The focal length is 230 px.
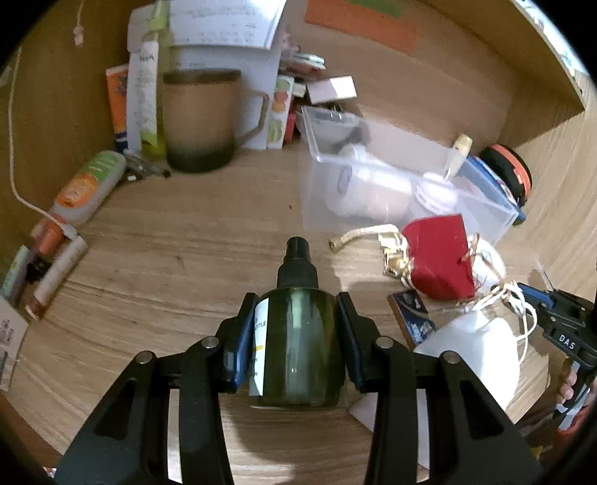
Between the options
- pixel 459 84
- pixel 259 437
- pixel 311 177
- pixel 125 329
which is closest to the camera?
pixel 259 437

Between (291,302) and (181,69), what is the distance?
303 millimetres

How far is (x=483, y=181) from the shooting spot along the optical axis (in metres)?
0.232

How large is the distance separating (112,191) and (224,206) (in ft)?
0.462

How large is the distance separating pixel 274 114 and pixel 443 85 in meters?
0.358

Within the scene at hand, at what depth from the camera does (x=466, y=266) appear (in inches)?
6.33

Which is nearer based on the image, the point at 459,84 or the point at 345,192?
the point at 345,192

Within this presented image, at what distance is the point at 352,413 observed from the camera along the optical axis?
99 millimetres

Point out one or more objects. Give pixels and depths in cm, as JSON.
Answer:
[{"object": "dark green spray bottle", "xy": [298, 347], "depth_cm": 7.8}, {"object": "brown mug", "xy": [203, 119], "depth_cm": 19.1}, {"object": "wooden desk", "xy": [168, 261], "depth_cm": 15.0}]

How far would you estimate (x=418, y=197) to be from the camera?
0.562 feet

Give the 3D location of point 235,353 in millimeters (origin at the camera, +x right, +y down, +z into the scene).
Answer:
(-22, 40, 73)

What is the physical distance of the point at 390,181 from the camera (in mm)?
159

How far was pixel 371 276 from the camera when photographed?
176mm

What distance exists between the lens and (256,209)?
209 millimetres

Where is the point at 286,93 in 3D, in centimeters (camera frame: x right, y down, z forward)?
(-1.6, -19.5, 25.6)

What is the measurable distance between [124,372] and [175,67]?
31.5cm

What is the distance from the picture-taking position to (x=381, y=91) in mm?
340

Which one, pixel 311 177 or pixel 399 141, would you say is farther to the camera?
pixel 399 141
